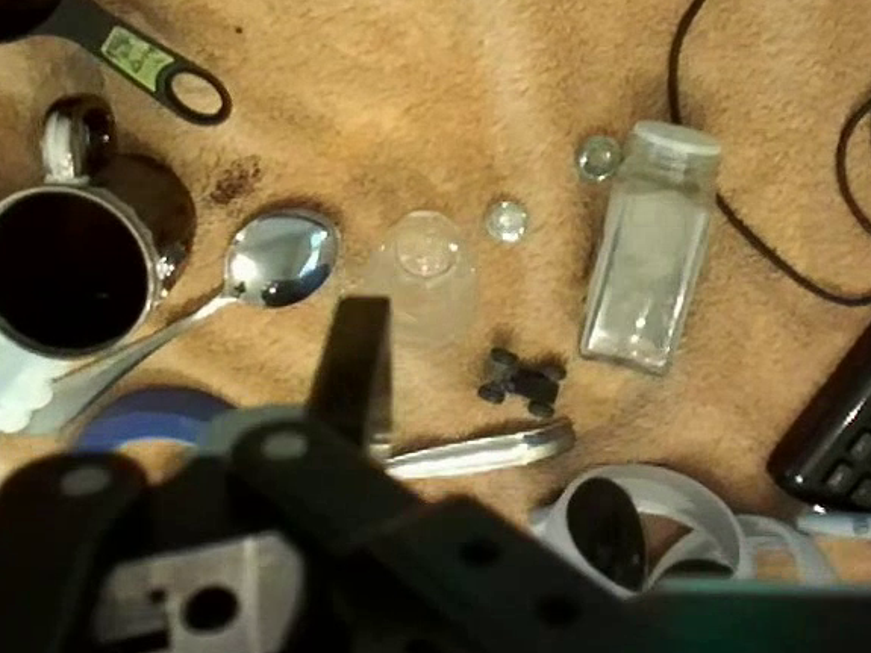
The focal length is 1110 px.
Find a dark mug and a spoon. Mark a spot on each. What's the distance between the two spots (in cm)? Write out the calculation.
Dark mug: at (85, 240), depth ≈ 45.7 cm
Spoon: at (280, 255), depth ≈ 50.6 cm
Gap in the image plane ≈ 7.2 cm
Depth gap = 50.6 − 45.7 = 4.9 cm
Distance = √(gap in the image plane² + depth gap²) = √(7.2² + 4.9²) = 8.7 cm
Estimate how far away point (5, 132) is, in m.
0.514
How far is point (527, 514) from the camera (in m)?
0.553
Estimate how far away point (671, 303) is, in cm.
48.3
